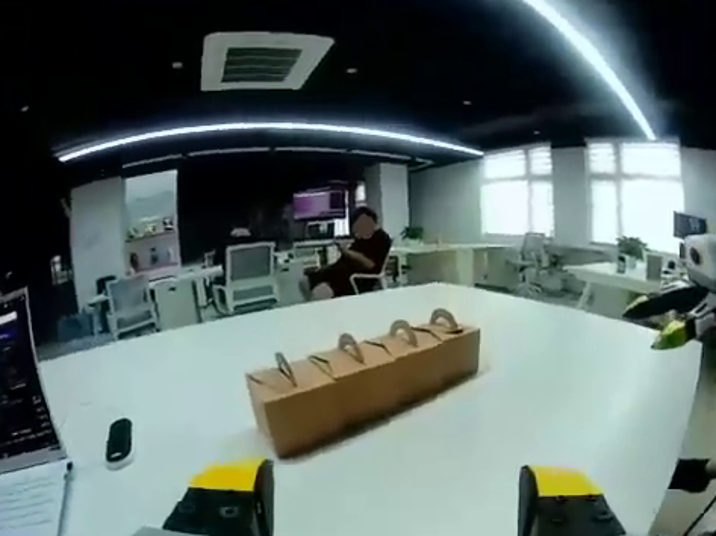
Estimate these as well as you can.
For this image, determine the depth of the point at (654, 233). I need it in centimeters.
Answer:
about 296.6 cm
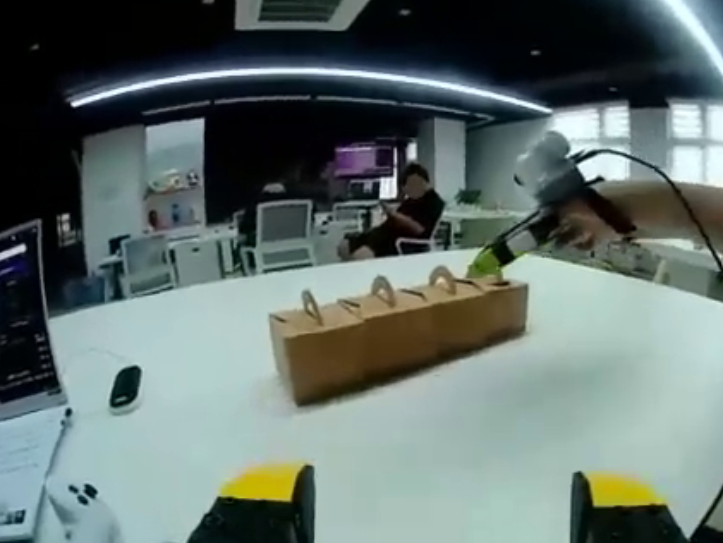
For this image, determine the depth of the point at (177, 102). I need it in centimeters.
Answer:
about 431.4 cm
